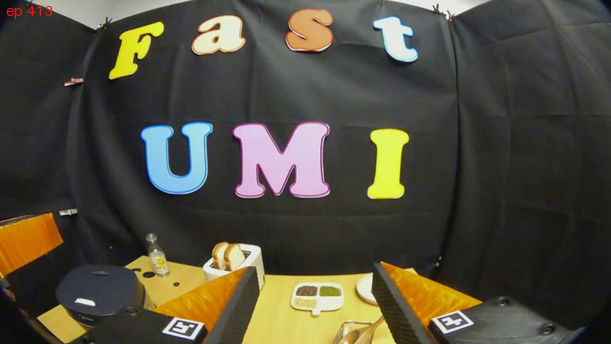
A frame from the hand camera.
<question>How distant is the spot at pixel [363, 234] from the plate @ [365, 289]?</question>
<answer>306 mm</answer>
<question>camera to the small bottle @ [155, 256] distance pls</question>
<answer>699 mm</answer>
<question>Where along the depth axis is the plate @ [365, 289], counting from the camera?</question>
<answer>654 mm</answer>
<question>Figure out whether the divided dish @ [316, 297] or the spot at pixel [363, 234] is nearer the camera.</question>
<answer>the divided dish @ [316, 297]</answer>
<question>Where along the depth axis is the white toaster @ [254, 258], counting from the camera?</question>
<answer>692 mm</answer>
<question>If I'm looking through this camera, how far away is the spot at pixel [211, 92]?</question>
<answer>831 mm</answer>
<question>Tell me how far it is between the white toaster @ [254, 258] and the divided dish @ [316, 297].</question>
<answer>238 mm</answer>
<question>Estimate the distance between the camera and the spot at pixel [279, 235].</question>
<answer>909 mm</answer>
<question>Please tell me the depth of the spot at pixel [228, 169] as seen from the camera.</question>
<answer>870 mm</answer>
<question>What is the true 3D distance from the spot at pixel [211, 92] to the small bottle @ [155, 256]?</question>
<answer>746 mm</answer>
